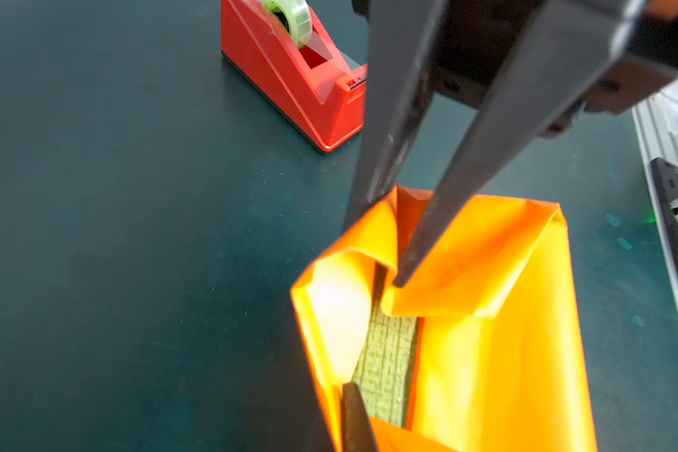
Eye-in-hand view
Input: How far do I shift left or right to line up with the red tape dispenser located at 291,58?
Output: 39 millimeters to the left
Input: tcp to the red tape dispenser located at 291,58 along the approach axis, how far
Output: approximately 233 millimeters
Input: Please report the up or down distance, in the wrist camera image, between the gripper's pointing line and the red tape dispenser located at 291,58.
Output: 83 millimeters up
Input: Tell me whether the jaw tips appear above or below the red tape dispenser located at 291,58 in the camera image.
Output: below
